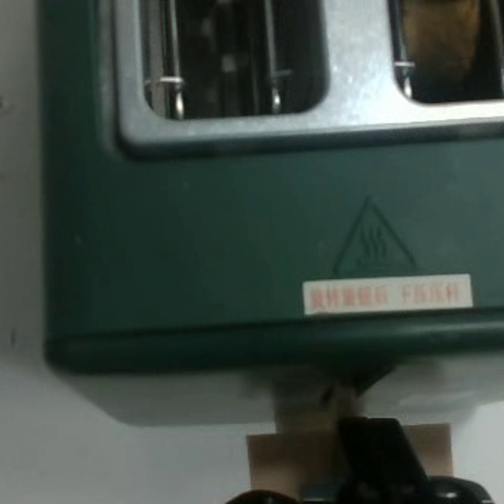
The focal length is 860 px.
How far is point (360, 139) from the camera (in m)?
0.161
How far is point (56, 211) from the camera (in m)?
0.164
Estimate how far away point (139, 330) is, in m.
0.158
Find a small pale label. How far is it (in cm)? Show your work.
Position in the image: (407, 294)
Edge pixels: (304, 298), (471, 291)
Size in pixels = sqrt((471 - 304)^2 + (298 - 291)^2) = 167 px
Physical size: about 3.0 cm
Distance from the camera = focal length * physical size / size in pixels = 860 * 3.0 / 167 = 15.4 cm
